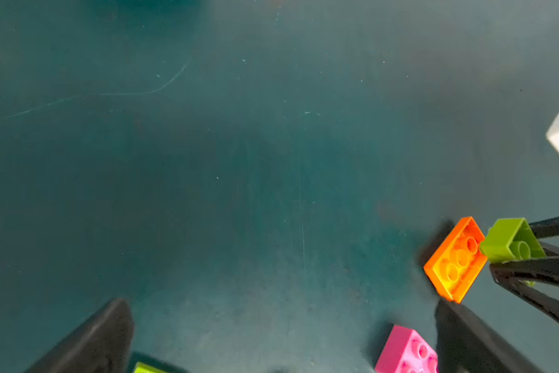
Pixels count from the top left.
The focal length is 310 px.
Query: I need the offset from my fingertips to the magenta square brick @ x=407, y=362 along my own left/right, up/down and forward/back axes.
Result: right 7.6cm, down 11.4cm, forward 5.4cm
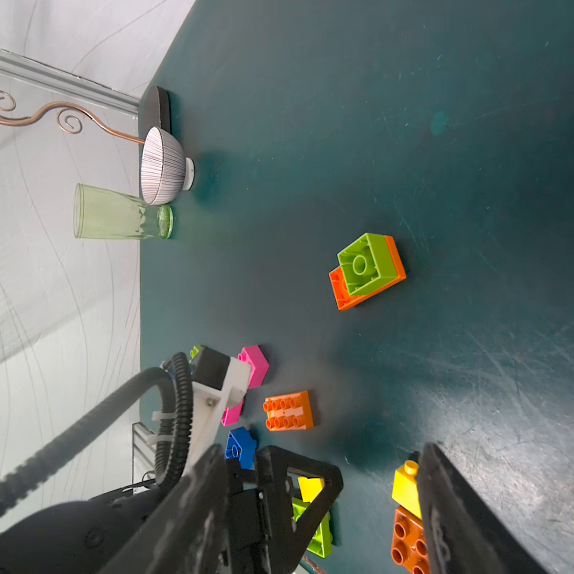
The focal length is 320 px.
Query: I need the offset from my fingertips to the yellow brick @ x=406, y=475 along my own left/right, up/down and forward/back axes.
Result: right 6.1cm, down 12.0cm, forward 7.8cm
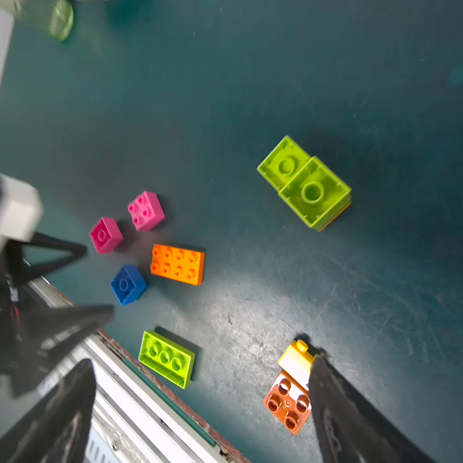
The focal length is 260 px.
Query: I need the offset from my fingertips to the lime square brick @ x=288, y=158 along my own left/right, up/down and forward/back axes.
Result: right 6.9cm, up 4.1cm, forward 13.9cm
